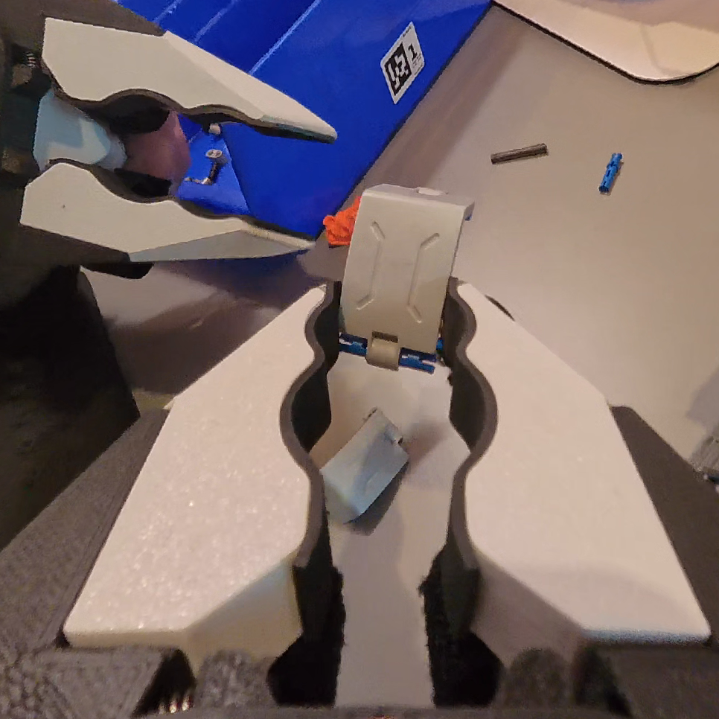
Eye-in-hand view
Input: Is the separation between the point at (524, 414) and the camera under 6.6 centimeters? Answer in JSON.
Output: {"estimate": false}
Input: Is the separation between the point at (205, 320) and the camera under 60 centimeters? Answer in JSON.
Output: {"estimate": true}
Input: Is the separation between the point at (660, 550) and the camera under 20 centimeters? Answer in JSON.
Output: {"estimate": true}
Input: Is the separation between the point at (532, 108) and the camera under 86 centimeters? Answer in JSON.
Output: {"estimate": true}
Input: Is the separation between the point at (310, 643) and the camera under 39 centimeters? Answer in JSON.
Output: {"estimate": true}
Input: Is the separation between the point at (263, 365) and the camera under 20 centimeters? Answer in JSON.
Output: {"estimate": true}
